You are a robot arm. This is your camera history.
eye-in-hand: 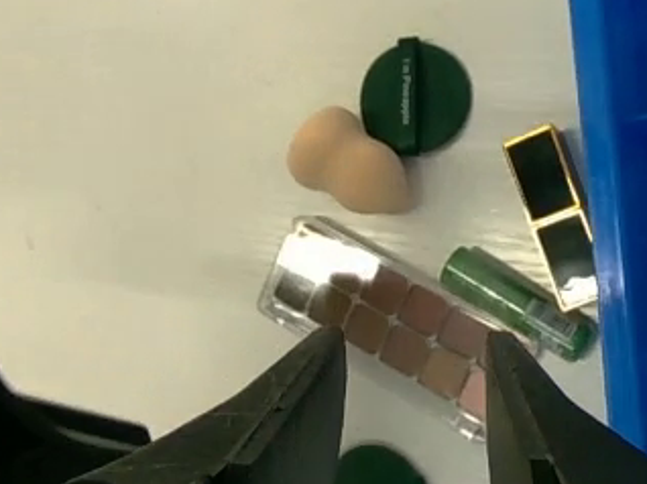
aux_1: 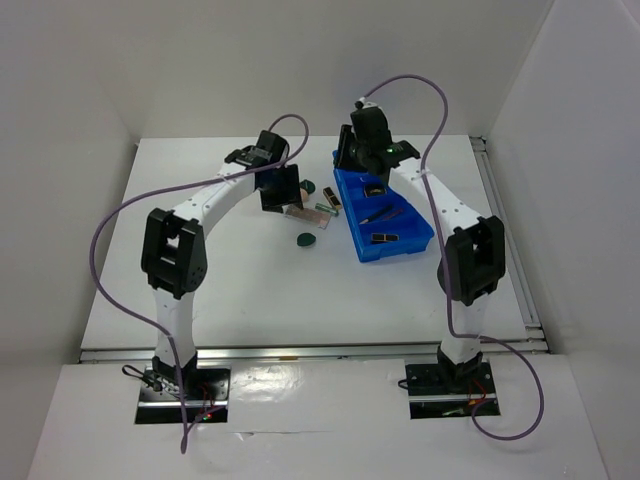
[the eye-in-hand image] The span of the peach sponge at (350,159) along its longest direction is 2.2 inches.
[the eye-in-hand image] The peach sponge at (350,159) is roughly 1.3 inches across.
